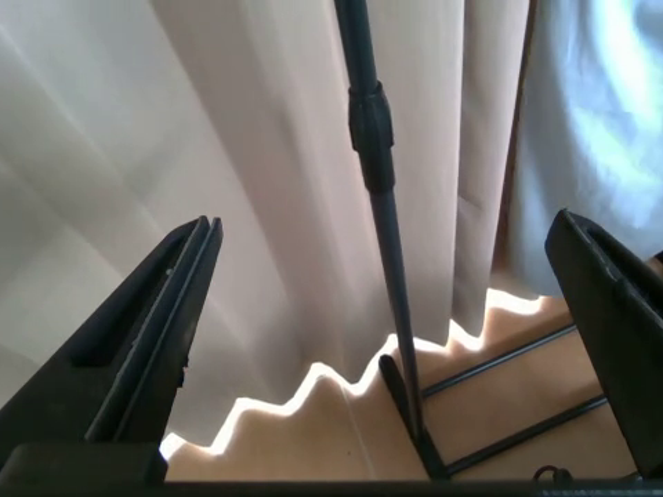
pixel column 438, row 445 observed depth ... 99.0 centimetres
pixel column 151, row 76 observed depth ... 47.5 centimetres
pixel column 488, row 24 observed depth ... 53.0 centimetres
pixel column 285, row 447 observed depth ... 104.1 centimetres
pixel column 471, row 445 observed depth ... 98.7 centimetres
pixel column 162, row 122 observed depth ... 50.7 centimetres
